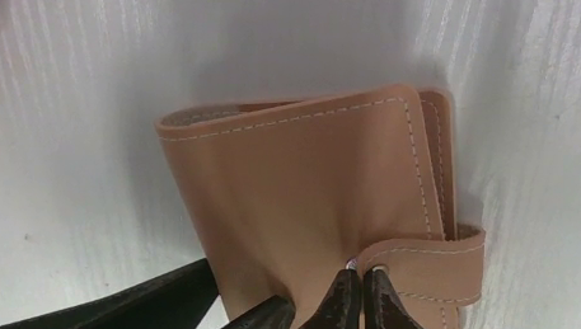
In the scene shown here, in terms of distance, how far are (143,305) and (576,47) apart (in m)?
0.132

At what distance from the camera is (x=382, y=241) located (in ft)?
0.496

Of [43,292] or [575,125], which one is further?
[43,292]

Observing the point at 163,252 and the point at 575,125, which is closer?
the point at 575,125

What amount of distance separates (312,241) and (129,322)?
0.177ft

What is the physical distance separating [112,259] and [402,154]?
0.116 metres

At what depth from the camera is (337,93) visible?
0.151 metres

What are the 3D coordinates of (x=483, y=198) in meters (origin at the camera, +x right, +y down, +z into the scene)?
(0.056, 0.010, 0.152)

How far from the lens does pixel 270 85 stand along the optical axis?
155mm

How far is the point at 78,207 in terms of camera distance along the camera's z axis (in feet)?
0.636

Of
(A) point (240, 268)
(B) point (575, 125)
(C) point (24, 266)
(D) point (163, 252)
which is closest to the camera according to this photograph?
(B) point (575, 125)

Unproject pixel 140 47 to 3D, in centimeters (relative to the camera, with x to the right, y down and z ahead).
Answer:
(-4.0, -3.2, 16.1)

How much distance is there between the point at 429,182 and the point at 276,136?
0.041 meters

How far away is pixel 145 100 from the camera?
168 mm

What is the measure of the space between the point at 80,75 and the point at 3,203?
63 millimetres

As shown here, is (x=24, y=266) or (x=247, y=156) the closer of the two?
(x=247, y=156)

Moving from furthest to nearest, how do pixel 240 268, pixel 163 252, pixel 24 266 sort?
pixel 24 266 → pixel 163 252 → pixel 240 268

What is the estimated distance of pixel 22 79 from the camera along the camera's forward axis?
0.177 metres

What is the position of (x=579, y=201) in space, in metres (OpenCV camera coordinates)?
(0.081, 0.010, 0.145)

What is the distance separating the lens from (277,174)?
0.486 ft

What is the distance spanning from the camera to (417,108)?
0.434ft

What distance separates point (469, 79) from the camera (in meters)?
0.139

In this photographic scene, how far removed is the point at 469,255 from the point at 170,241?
0.099 m
